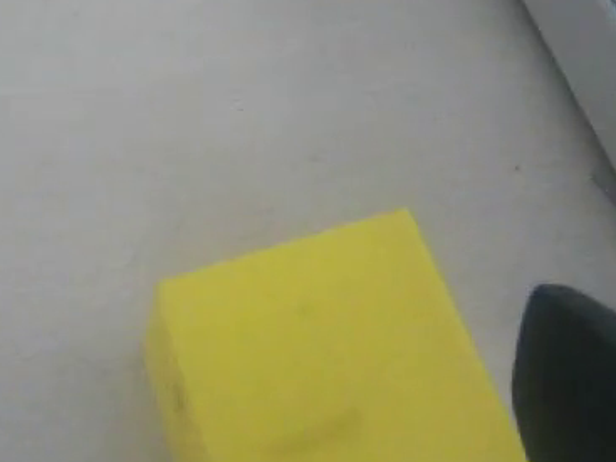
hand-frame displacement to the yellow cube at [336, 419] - Right 2.4 cm, down 3.6 cm and forward 2.8 cm
